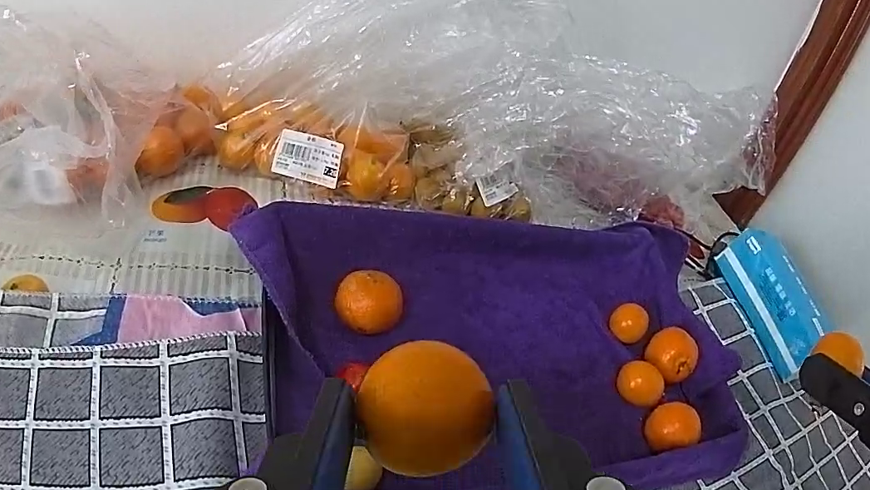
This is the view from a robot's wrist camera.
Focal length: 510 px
Prompt: What distance is the purple towel seen at [517, 285] from the camera at?
A) 640 millimeters
B) 393 millimeters
Response: B)

Prompt: Where along the depth axis is the checked cloth seen at [43, 435], counting from the camera?
A) 208 millimeters
B) 140 millimeters
Response: A)

Prompt: How far is the mandarin seen at [369, 302] to the round orange seen at [425, 408]?
A) 196 millimeters
B) 345 millimeters
Response: A)

Prompt: Tell me the width of the mandarin seen at [369, 302] in the real world.
A) 11 millimeters
B) 5 millimeters
C) 21 millimeters
D) 43 millimeters
Response: D)

Prompt: The round orange seen at [425, 408] and the mandarin seen at [369, 302]: which one is nearer to the camera?
A) the round orange
B) the mandarin
Response: A)

Prompt: How far back from the lens is the blue tissue pack seen at [770, 294]?
A) 265 millimeters
B) 421 millimeters
C) 671 millimeters
D) 1069 millimeters
Response: B)

